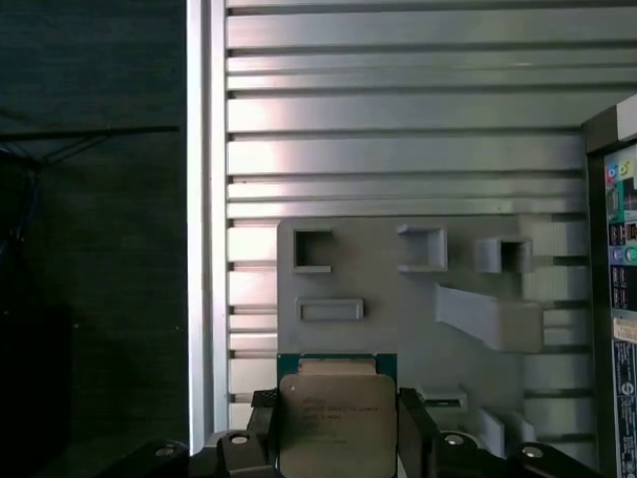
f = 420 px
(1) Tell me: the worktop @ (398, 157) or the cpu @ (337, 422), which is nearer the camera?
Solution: cpu
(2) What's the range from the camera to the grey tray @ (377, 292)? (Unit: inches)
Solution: 14.6
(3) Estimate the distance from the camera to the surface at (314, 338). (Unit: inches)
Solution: 14.5
